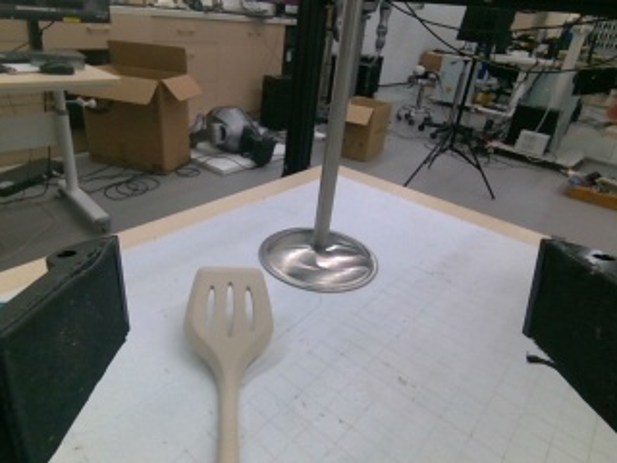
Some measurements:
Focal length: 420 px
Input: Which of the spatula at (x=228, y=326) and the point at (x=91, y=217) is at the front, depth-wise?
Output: The spatula at (x=228, y=326).
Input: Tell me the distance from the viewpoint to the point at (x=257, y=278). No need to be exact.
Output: 40 centimetres.
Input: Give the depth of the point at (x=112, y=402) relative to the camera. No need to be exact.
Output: 31 centimetres.
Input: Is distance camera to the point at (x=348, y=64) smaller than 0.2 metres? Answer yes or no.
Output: No.
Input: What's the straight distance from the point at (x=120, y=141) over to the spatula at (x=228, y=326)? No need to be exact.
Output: 226 centimetres.
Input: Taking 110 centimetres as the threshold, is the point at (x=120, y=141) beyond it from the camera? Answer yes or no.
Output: Yes.
